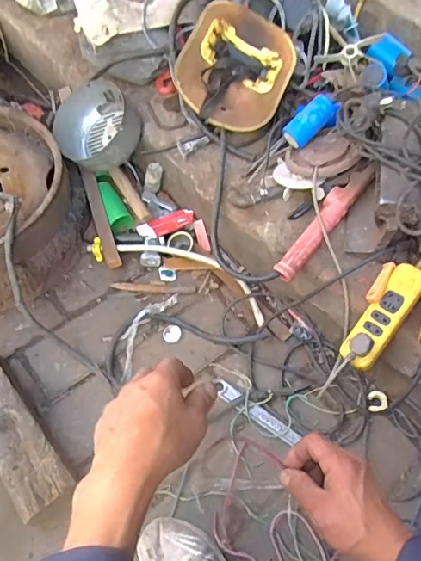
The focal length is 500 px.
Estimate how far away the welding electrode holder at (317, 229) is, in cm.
89.5
